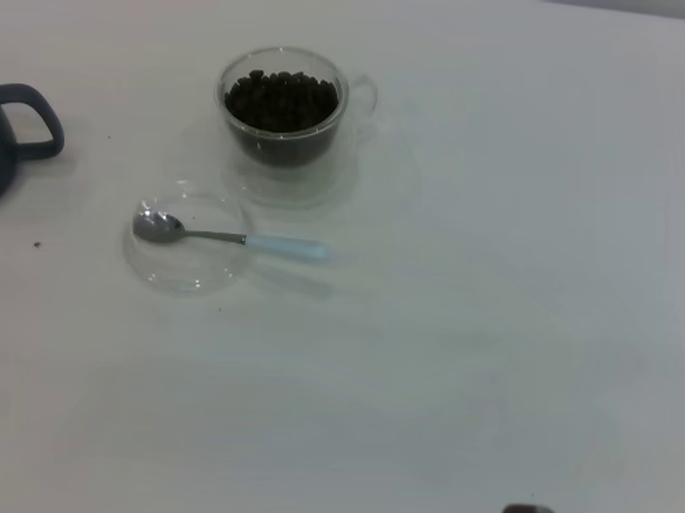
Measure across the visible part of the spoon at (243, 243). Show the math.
Physical size ~ 13.1 cm
Opposite edges: (134, 220), (324, 261)
Size in the image = sqrt((324 - 134)**2 + (261 - 220)**2) = 194 px
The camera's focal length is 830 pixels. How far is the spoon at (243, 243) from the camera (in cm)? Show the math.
Distance = focal length * physical size / size in the image = 830 * 13.1 / 194 = 56.0 cm
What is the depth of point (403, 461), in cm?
49.2
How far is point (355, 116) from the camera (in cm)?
64.3
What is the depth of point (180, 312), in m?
0.539
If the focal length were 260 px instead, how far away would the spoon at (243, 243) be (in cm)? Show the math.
Distance = focal length * physical size / size in the image = 260 * 13.1 / 194 = 17.6 cm
